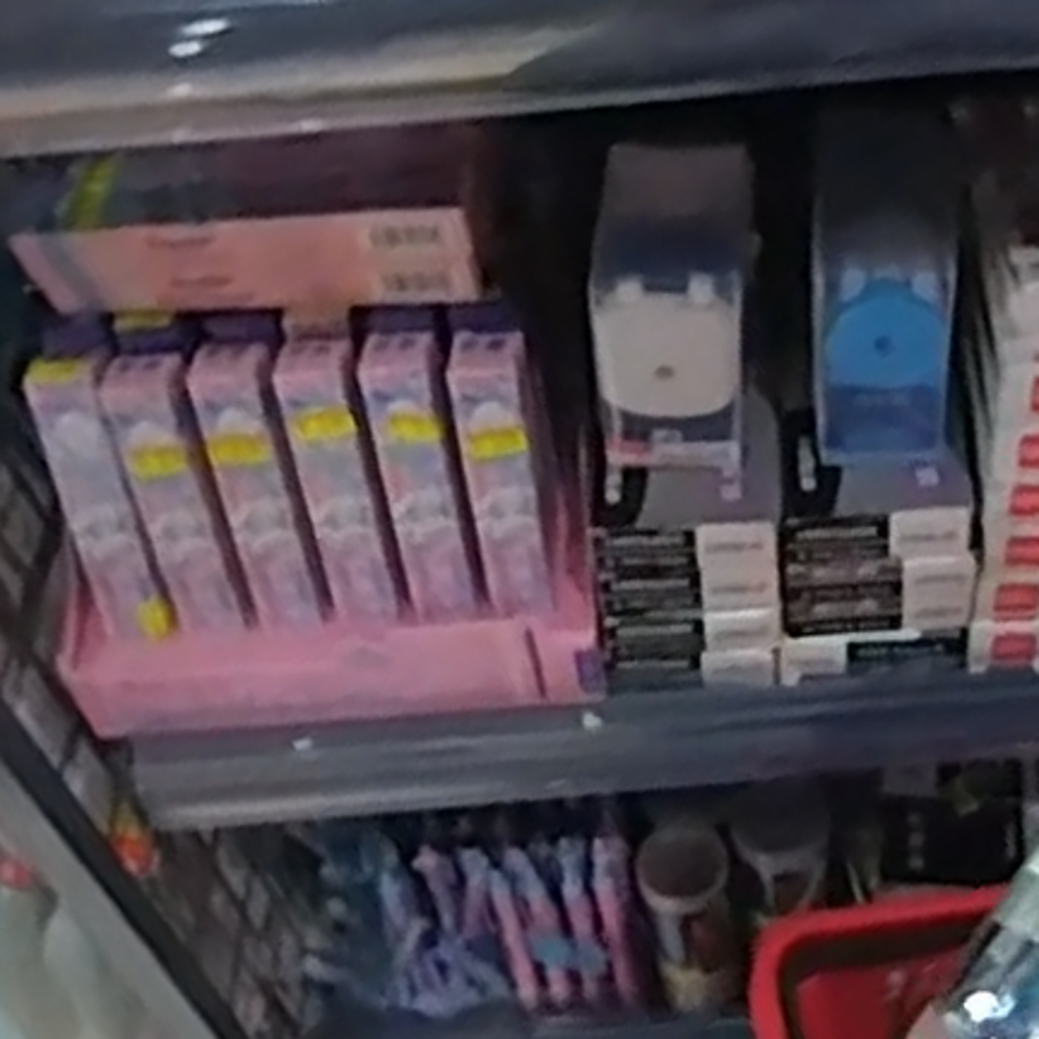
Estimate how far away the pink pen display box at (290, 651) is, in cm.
62.3
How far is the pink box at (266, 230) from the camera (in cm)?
56.9
